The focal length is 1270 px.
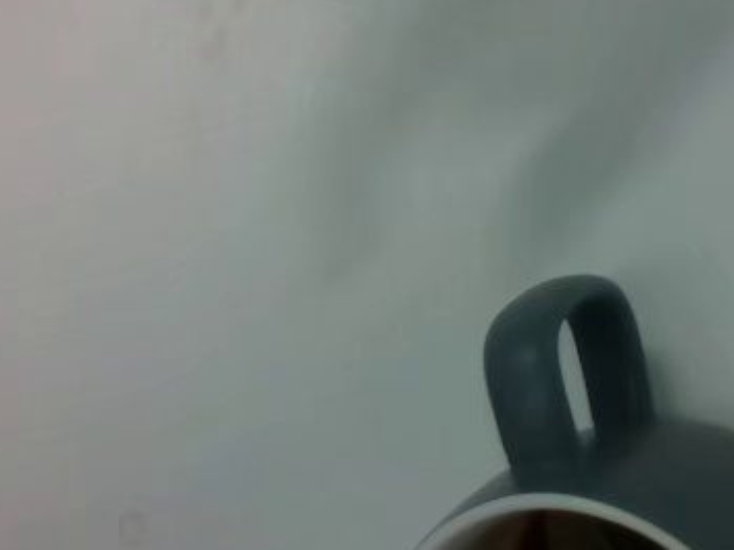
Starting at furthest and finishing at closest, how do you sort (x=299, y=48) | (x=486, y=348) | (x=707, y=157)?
(x=299, y=48)
(x=707, y=157)
(x=486, y=348)

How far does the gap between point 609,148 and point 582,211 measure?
0.63 inches

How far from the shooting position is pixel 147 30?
36.6 cm

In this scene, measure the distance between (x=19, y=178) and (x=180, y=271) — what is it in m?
0.065

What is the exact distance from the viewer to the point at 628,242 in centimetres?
29.9

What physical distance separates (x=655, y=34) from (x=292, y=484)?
0.496ft

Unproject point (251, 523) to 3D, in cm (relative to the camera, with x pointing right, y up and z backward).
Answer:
(-3.2, -7.0, -35.3)

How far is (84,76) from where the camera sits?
1.238ft

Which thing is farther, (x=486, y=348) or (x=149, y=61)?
(x=149, y=61)

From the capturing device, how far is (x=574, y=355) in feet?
0.933

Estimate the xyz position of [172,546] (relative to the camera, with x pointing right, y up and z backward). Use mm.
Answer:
(-56, -79, -366)

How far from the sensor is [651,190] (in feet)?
0.973

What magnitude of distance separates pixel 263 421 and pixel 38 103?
120 millimetres

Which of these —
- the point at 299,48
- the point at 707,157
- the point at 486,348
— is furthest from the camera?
the point at 299,48

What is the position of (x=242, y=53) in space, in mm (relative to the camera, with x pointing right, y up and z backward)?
(-34, 60, -351)

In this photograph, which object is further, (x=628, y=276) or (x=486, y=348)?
(x=628, y=276)

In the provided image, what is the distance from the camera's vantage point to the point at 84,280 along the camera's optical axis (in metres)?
0.380

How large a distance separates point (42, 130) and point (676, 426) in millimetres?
213

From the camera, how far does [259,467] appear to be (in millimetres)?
351

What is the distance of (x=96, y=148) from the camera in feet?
1.233

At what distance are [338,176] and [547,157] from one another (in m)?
0.058

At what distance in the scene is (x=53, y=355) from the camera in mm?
386

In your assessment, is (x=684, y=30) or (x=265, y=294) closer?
(x=684, y=30)
